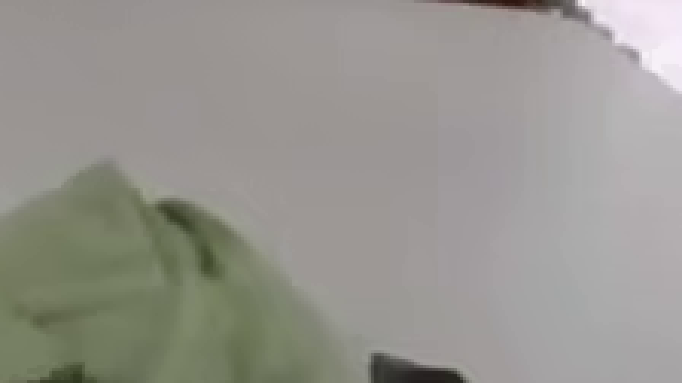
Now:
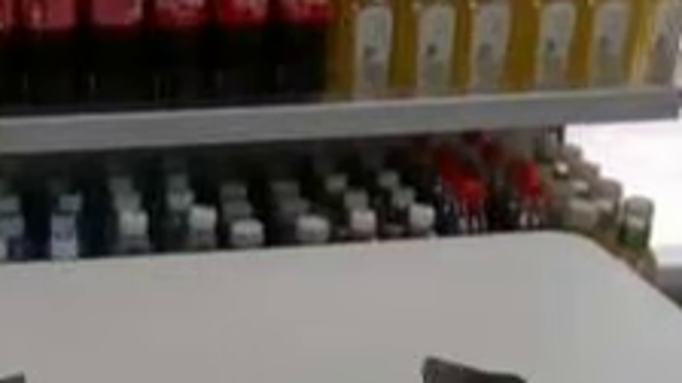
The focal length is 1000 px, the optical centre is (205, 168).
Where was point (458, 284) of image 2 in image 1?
[454, 39]
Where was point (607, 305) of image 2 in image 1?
[601, 78]
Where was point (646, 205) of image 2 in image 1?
[632, 54]
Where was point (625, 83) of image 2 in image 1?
out of view
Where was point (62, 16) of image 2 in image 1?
out of view
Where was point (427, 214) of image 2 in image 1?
hidden
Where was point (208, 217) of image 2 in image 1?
out of view
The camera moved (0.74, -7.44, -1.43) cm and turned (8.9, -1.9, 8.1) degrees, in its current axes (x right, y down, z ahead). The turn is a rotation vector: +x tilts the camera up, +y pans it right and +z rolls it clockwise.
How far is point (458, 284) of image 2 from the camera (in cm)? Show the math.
Match in image 1: (454, 39)
Lens distortion: small
With the camera's turn undone = (454, 39) rotated by (-8.9, 1.9, -8.1) degrees = (477, 158)
Disparity in y = 158 - 284 = -126 px
Pixels from centre = 158 - 168 = -10 px
Depth = (focal length * move down - pixels from centre * move ahead) / disparity = (1000 * (-7.44) - (-10) * (-1.43)) / (-126) = (-7440 - 14.3) / (-126) = -7454.3 / (-126) = 59.2 cm
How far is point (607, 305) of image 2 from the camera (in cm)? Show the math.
Match in image 1: (601, 78)
Lens distortion: small
With the camera's turn undone = (601, 78) rotated by (-8.9, 1.9, -8.1) degrees = (631, 175)
Disparity in y = 175 - 305 = -130 px
Pixels from centre = 175 - 168 = 7 px
Depth = (focal length * move down - pixels from centre * move ahead) / disparity = (1000 * (-7.44) - 7 * (-1.43)) / (-130) = (-7440 - (-10.01)) / (-130) = -7429.99 / (-130) = 57.2 cm
